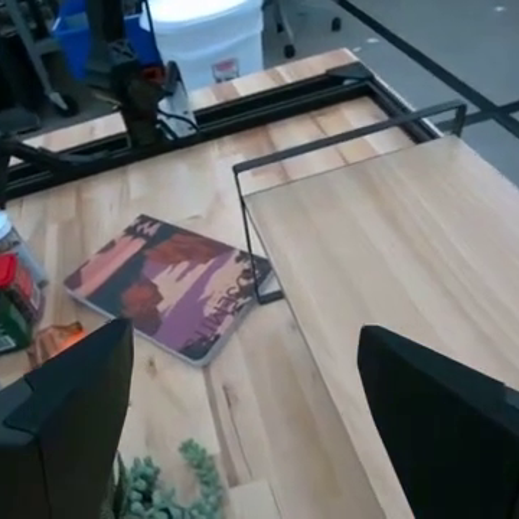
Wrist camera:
With respect to the fingers, the shelf board @ (420, 229) is located on the right.
The camera is separated from the shelf board @ (420, 229) by 343 millimetres.
